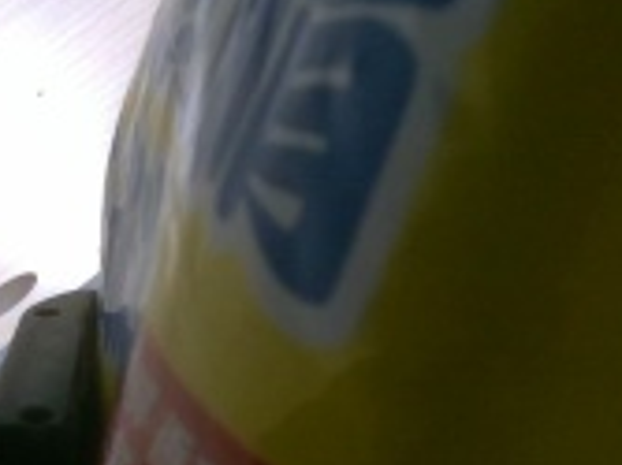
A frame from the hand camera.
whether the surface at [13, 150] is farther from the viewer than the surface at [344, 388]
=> yes
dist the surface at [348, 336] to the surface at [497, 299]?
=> 0.009 m
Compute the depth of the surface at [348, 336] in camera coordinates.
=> 0.055 m
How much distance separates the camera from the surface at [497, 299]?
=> 0.053 m
